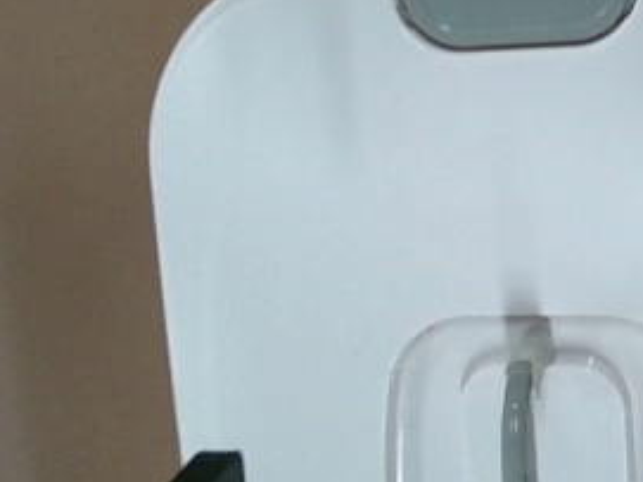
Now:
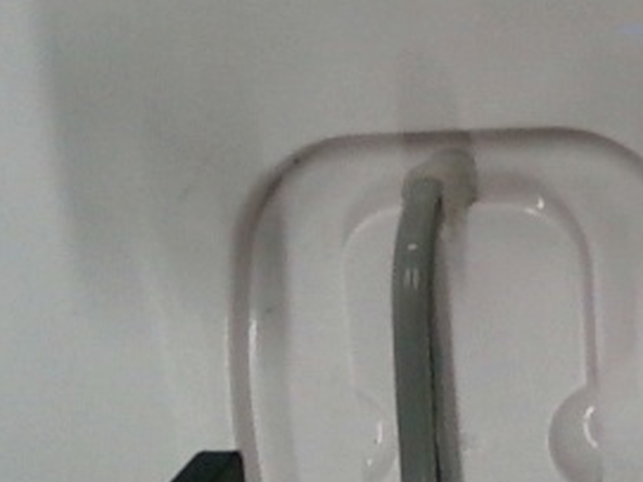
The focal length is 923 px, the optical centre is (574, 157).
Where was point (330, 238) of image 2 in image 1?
[453, 382]
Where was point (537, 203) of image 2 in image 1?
[595, 363]
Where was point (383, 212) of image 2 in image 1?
[490, 367]
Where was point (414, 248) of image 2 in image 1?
[512, 394]
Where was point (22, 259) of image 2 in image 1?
[241, 389]
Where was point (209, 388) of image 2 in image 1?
[368, 480]
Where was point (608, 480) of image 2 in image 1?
out of view
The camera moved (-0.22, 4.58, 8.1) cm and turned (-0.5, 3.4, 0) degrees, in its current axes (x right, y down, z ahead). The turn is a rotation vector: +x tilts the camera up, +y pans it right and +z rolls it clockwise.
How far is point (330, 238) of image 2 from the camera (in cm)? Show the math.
Match in image 1: (453, 382)
Lens distortion: small
Corrected for the turn = (453, 382) rotated by (0.5, -3.4, 0) degrees = (397, 376)
Shift in y = 376 - 238 = 138 px
Pixels from centre = 376 - 157 = 219 px
Depth = (focal length * move down - pixels from centre * move ahead) / shift = (923 * 4.58 - 219 * 8.1) / 138 = (4227.34 - 1773.9) / 138 = 2453.44 / 138 = 17.8 cm
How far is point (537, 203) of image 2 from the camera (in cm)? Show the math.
Match in image 1: (595, 363)
Lens distortion: small
Corrected for the turn = (595, 363) rotated by (0.5, -3.4, 0) degrees = (540, 355)
Shift in y = 355 - 203 = 152 px
Pixels from centre = 355 - 157 = 198 px
Depth = (focal length * move down - pixels from centre * move ahead) / shift = (923 * 4.58 - 198 * 8.1) / 152 = (4227.34 - 1603.8) / 152 = 2623.54 / 152 = 17.3 cm
